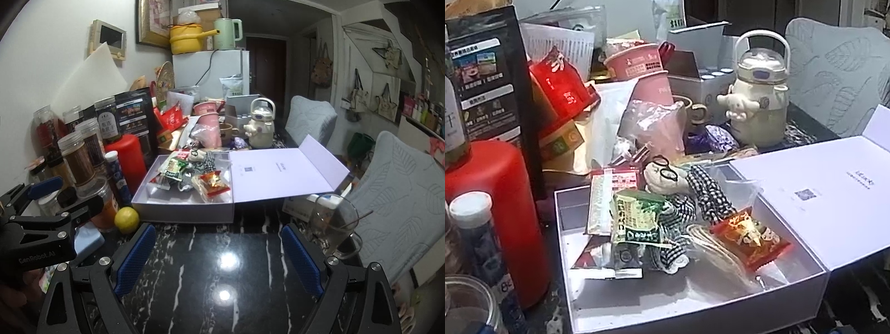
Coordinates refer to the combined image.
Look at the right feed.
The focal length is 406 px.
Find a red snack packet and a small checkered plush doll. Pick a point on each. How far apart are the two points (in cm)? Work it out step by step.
Red snack packet: at (748, 236), depth ≈ 37.4 cm
Small checkered plush doll: at (692, 193), depth ≈ 44.8 cm
Difference across the image ≈ 6.3 cm
Depth difference = 44.8 - 37.4 = 7.4 cm
Straight-line distance = sqrt(difference across the image^2 + depth difference^2) = sqrt(6.3^2 + 7.4^2) = 9.7 cm
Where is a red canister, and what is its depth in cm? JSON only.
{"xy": [501, 207], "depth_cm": 31.8}
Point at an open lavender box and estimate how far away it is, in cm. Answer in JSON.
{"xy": [692, 325], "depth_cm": 31.2}
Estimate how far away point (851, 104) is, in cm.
73.9
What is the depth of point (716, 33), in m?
0.78
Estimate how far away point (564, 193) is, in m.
0.46
